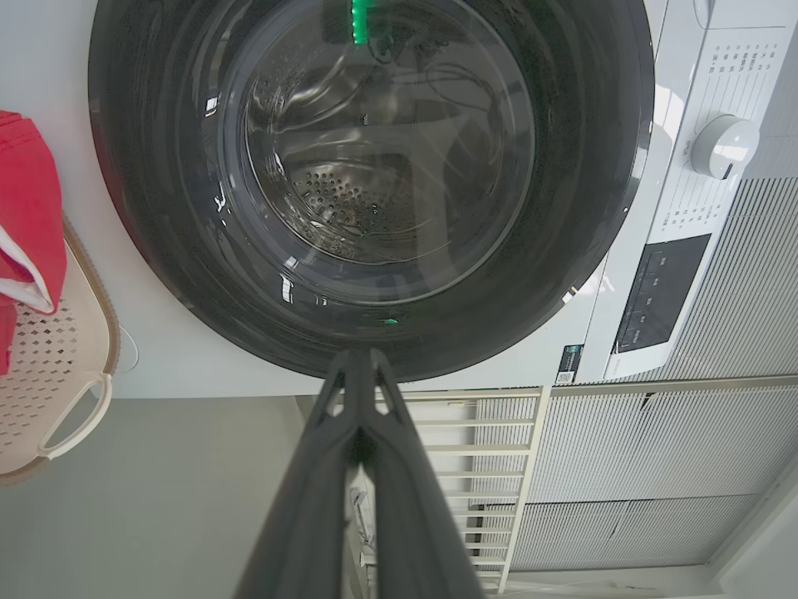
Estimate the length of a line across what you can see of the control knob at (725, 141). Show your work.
True size ≈ 5.2 cm
Opposite edges: (715, 178), (732, 116)
Size in pixels = √((732 − 715)² + (178 − 116)²) = 64 px
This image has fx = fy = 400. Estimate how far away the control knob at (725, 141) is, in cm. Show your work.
Depth = focal length × true size ÷ size in pixels = 400 × 5.2 ÷ 64 = 32.5 cm
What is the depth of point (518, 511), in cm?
201.1
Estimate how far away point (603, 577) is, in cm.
236.1
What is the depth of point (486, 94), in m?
0.364
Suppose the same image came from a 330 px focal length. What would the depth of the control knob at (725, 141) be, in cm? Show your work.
Depth = focal length × true size ÷ size in pixels = 330 × 5.2 ÷ 64 = 26.8 cm
